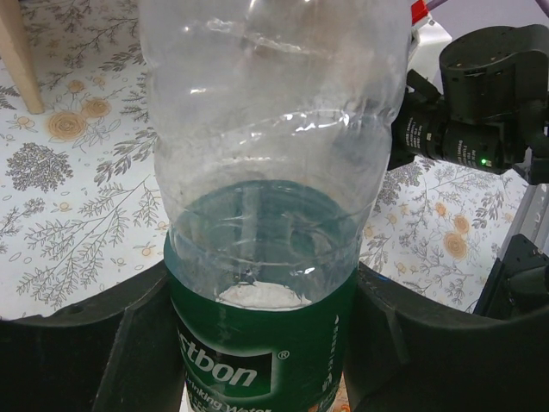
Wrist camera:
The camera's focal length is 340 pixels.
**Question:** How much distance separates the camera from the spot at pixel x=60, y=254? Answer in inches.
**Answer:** Around 12.8 in.

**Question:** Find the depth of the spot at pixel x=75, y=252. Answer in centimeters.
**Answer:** The spot at pixel x=75, y=252 sits about 33.0 cm away.

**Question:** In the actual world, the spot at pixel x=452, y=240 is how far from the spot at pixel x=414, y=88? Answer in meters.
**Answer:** Around 0.247 m.

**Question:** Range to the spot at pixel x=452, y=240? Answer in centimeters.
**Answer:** Depth: 48.9 cm.

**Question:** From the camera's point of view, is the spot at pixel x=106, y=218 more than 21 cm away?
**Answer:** Yes

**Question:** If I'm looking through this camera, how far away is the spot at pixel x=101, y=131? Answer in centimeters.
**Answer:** It's about 38.9 cm away.

